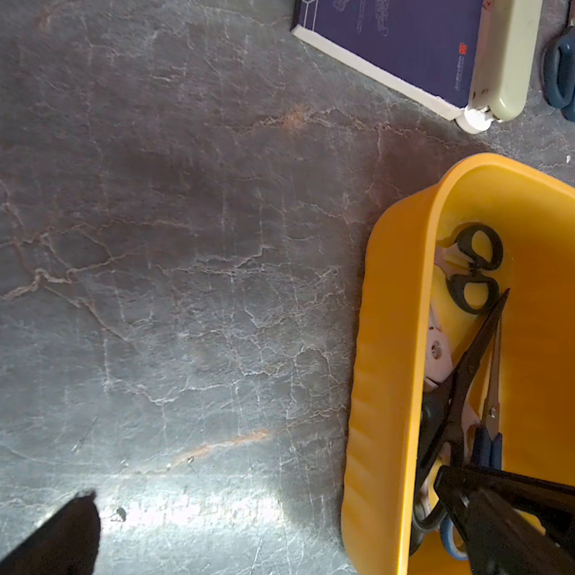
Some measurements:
Ignoring sideways offset, the dark-handled scissors near (568, 67) are ahead of the fingertips along the tool axis by 313 mm.
In the photo, the dark-handled scissors near (568, 67) are found to the right of the gripper.
In the wrist view, the vertical jog that puts the tool tip in line with the dark-handled scissors near (568, 67) is 104 mm up.
